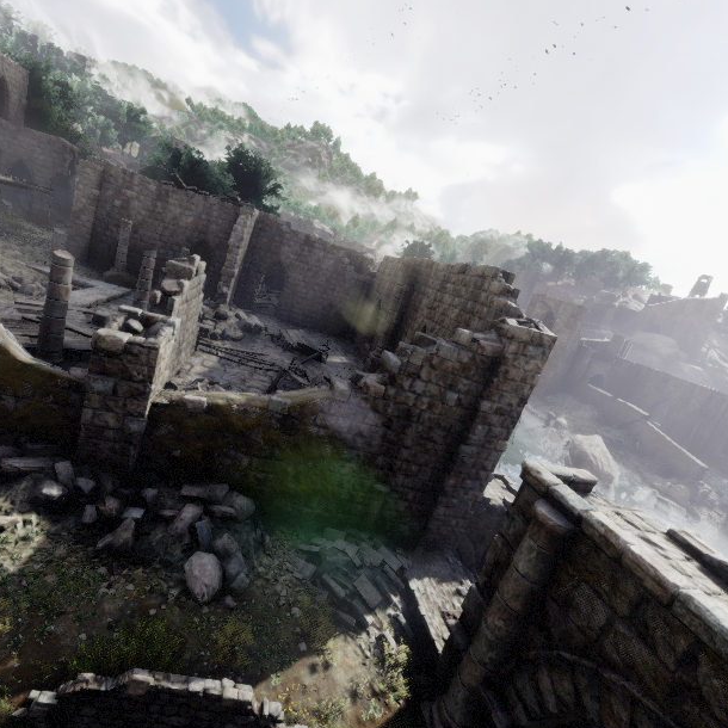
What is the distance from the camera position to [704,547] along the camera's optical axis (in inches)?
257

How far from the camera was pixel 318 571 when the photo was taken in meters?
9.76

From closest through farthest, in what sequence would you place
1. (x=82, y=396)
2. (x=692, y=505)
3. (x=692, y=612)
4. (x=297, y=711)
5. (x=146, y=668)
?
(x=692, y=612) < (x=146, y=668) < (x=297, y=711) < (x=82, y=396) < (x=692, y=505)

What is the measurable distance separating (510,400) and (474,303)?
12.5ft

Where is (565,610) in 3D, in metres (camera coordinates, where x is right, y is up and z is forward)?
(3.11, -3.81, 6.03)

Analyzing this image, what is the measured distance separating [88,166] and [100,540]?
25047 millimetres

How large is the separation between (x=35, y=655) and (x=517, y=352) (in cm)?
1138

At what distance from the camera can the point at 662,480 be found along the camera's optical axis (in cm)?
3144

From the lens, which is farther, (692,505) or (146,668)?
(692,505)

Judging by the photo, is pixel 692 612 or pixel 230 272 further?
pixel 230 272

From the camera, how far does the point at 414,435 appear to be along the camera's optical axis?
11064 mm

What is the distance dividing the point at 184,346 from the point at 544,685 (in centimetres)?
1335

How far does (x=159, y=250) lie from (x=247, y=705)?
88.2 feet

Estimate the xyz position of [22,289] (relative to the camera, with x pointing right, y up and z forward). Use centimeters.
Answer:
(-1509, 330, 1653)

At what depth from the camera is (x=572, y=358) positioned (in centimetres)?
4631

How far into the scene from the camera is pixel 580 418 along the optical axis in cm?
4065

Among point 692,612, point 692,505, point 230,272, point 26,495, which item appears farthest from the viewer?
point 692,505

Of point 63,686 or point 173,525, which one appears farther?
point 173,525

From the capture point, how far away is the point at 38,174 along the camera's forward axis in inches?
1128

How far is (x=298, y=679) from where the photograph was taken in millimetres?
7422

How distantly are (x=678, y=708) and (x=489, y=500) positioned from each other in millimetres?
7734

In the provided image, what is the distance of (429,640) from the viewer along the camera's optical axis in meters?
9.01

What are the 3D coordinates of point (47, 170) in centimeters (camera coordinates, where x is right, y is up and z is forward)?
(-2433, 1492, 2866)
